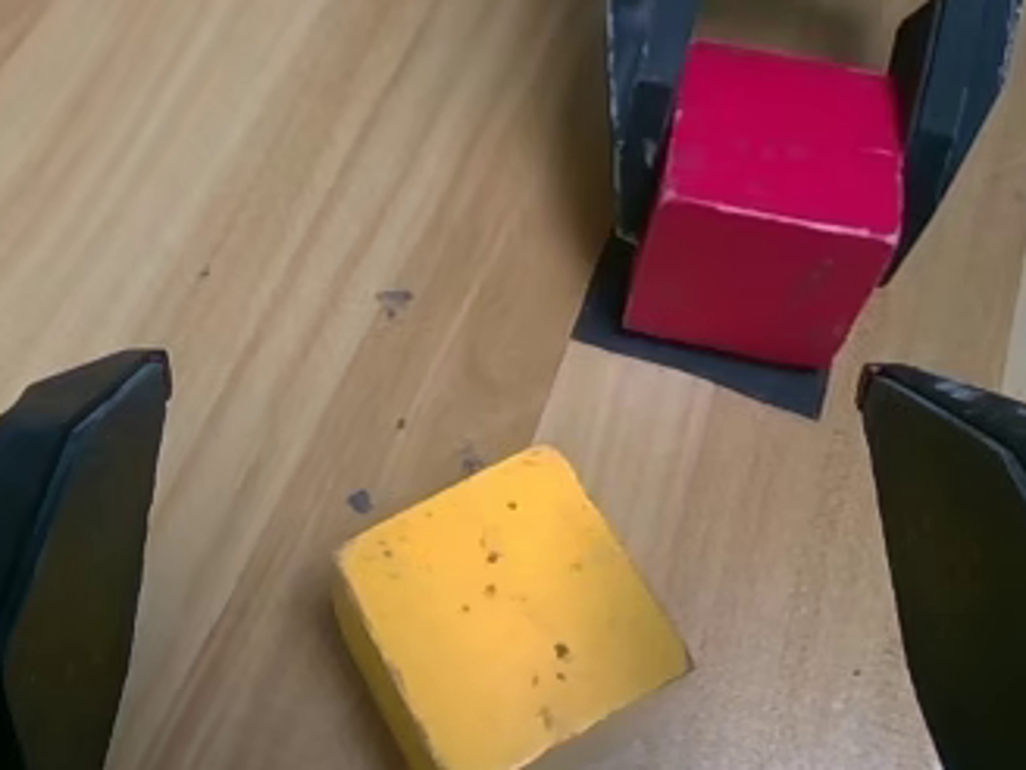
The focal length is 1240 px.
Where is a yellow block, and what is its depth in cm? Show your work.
Location: (508, 621)
Edges: (429, 499), (564, 739)
Apparent span = sqrt((564 - 429)^2 + (739 - 499)^2) = 275 px
True span: about 3.9 cm
Distance from the camera = focal length * true span / apparent span = 1240 * 3.9 / 275 = 17.6 cm
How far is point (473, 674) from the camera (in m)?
0.170
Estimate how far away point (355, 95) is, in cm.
27.4
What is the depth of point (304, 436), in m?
0.232
